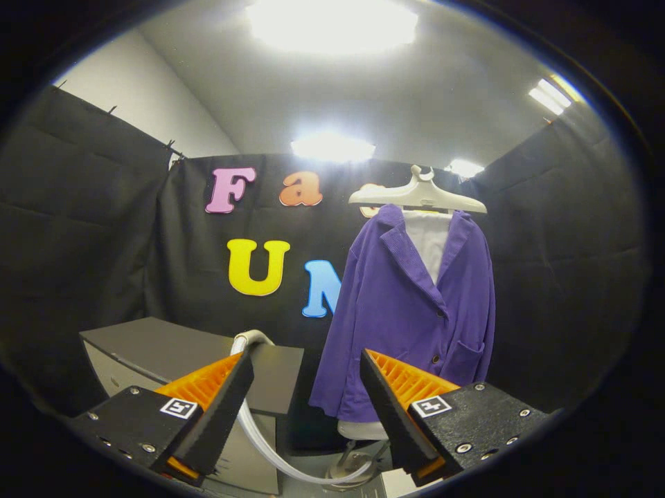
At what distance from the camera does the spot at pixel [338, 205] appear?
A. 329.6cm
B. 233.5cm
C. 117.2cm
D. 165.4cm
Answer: C. 117.2cm
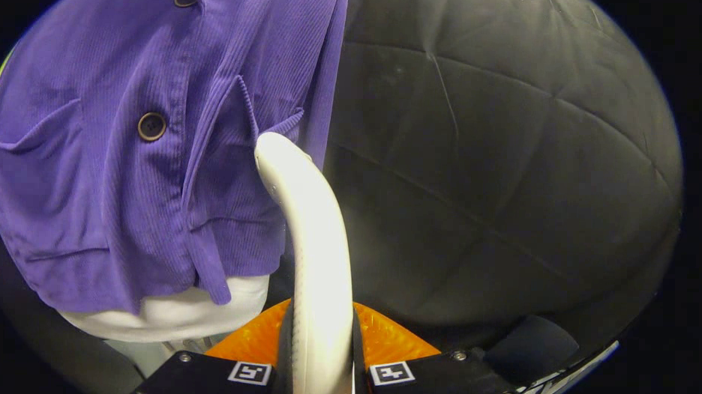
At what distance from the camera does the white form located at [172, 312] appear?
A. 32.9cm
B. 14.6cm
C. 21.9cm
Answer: B. 14.6cm
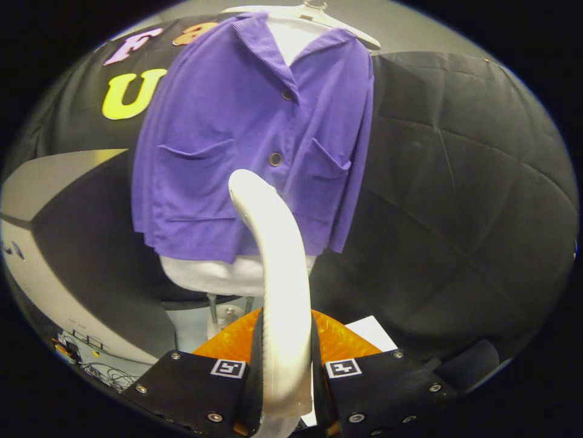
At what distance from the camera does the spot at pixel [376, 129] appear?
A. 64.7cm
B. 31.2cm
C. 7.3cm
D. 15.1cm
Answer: A. 64.7cm
